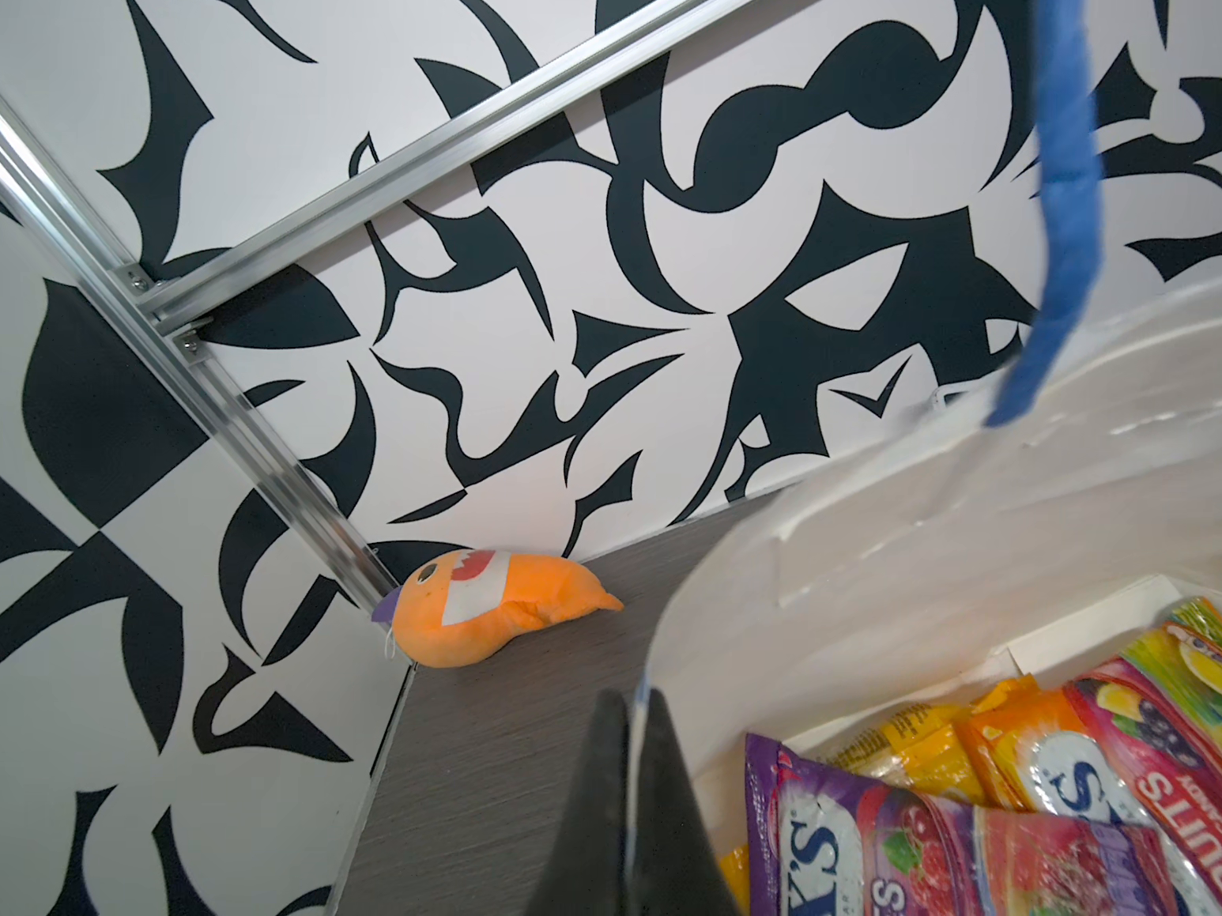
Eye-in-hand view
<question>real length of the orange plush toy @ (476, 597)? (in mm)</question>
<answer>184 millimeters</answer>
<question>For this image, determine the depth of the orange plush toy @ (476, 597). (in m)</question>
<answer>0.493 meters</answer>
